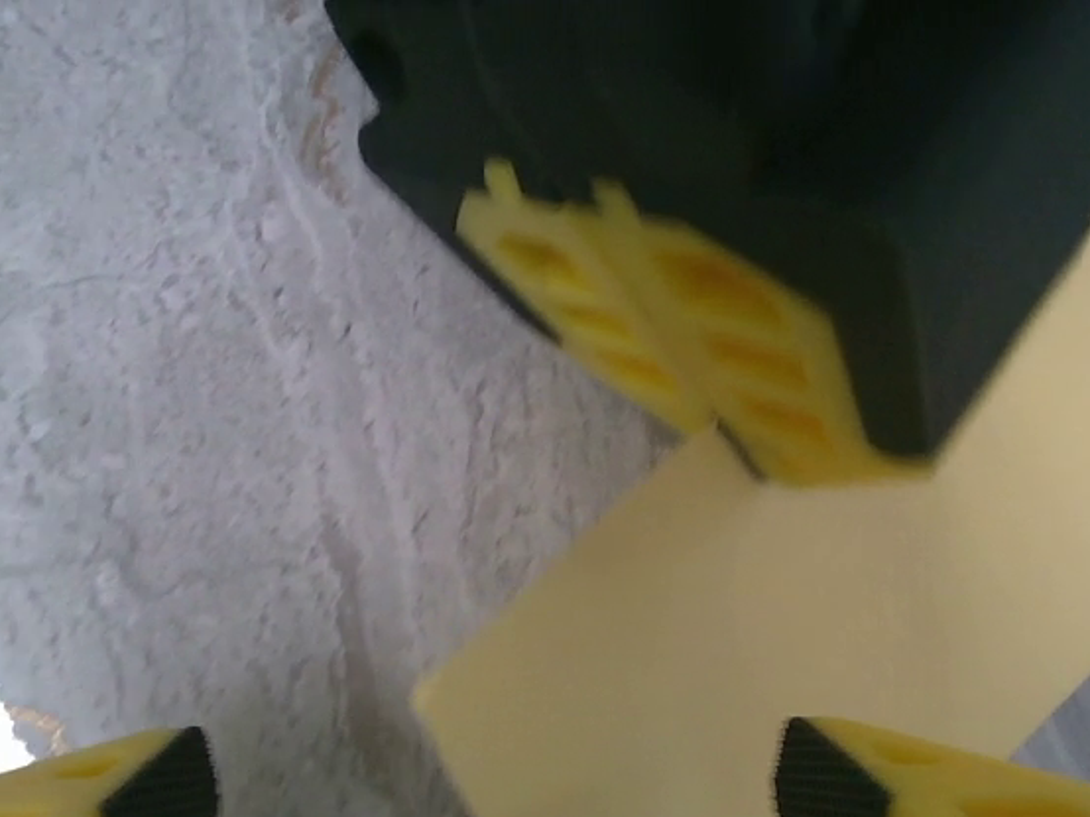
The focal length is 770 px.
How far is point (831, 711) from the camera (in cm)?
13.7
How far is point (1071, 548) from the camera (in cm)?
15.1
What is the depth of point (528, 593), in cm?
13.2
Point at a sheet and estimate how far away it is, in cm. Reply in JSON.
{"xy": [740, 666], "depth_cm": 13.6}
